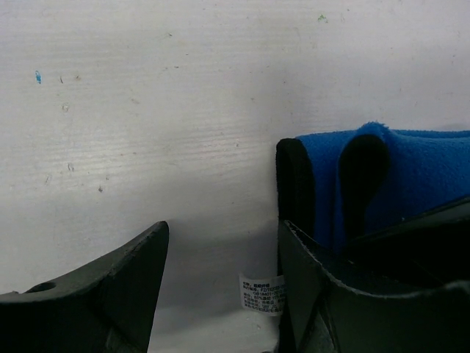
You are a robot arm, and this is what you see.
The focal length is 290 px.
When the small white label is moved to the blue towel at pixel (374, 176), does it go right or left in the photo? right
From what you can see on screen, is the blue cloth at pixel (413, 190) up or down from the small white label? up
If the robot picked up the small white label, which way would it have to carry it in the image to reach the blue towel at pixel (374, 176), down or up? up
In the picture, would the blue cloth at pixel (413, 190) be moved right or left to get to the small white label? left
